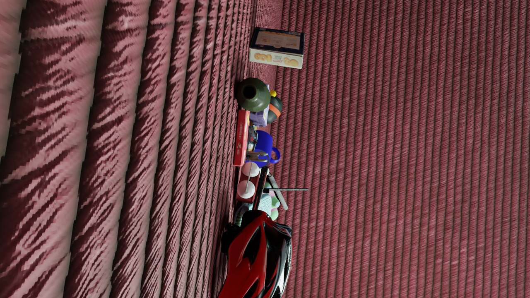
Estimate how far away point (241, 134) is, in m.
0.92
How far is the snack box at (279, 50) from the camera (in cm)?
103.8
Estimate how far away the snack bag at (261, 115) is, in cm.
111.2
